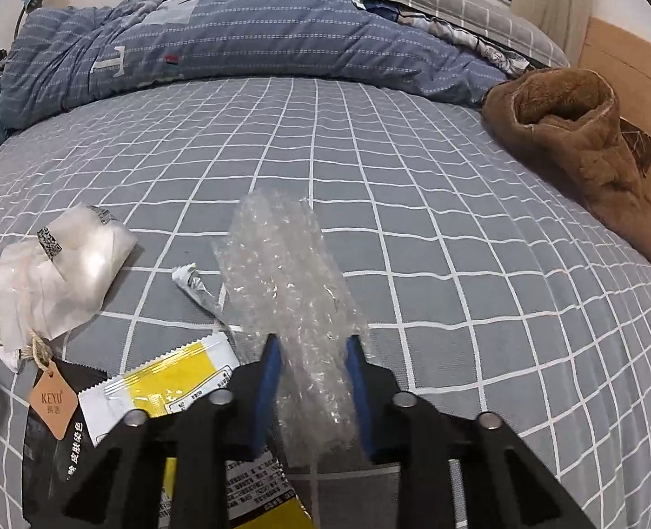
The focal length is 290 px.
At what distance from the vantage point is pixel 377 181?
25.9cm

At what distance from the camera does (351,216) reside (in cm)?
21.5

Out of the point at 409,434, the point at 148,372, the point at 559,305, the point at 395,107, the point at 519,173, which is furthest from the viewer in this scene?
the point at 395,107

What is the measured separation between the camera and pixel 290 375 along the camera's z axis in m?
0.107

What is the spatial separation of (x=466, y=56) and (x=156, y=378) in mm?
846

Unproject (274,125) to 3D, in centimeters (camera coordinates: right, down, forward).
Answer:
(-6.6, -18.6, 34.6)

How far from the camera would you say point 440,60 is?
1.691ft

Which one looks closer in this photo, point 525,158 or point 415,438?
point 415,438

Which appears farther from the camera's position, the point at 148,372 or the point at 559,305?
the point at 559,305

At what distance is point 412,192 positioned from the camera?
252 mm

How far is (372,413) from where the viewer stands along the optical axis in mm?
72

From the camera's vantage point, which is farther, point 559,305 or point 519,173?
point 519,173

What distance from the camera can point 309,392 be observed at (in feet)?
0.332

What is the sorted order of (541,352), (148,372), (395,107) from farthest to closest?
(395,107) > (541,352) > (148,372)

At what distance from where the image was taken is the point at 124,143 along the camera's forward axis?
0.995 feet

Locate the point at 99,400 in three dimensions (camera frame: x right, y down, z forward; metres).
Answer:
(-0.110, 0.065, 0.095)

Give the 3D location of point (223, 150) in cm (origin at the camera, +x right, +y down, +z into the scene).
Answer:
(-11.1, -12.7, 28.4)

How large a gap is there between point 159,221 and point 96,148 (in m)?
0.275

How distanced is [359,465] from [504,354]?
0.359ft

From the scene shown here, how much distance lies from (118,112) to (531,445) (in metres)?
0.755

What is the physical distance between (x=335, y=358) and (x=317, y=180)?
17.9cm

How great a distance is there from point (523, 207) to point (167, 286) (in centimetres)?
35.2

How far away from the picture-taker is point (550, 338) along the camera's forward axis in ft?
0.508
